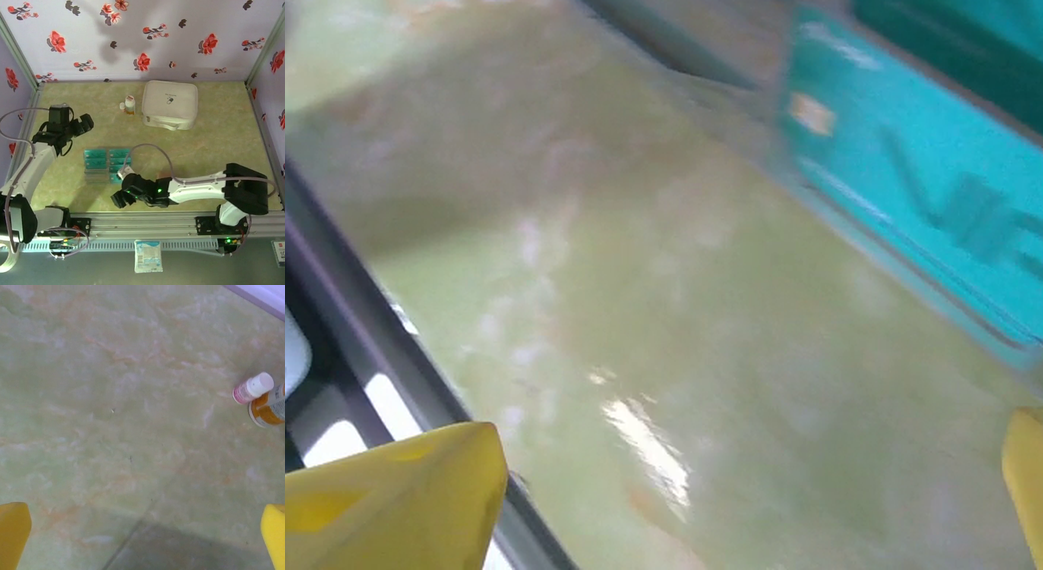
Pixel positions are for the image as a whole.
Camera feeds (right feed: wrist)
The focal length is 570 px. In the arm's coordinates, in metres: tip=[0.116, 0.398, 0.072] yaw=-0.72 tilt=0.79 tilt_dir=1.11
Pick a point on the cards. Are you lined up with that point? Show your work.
Cards: at (971, 212)
Going straight down, the gripper lands at: (812, 428)
Gap right in the picture ~ 0.043 m
Gap up in the picture ~ 0.044 m
Picture right, in the arm's axes = (cos(yaw), sin(yaw)) = (cos(-0.72), sin(-0.72)) = (0.752, -0.659)
Picture up, in the arm's axes = (-sin(yaw), cos(yaw)) = (0.659, 0.752)
Move = gap right * picture right + gap up * picture up = 0.043 * (0.752, -0.659) + 0.044 * (0.659, 0.752) = (0.061, 0.005) m
Goal = tip + move = (0.116, 0.398) + (0.061, 0.005) = (0.177, 0.403) m
Length of the move = sqrt(0.061**2 + 0.005**2) = 0.061 m
Lined up (within 0.02 m)? 0.061 >= 0.02, so no
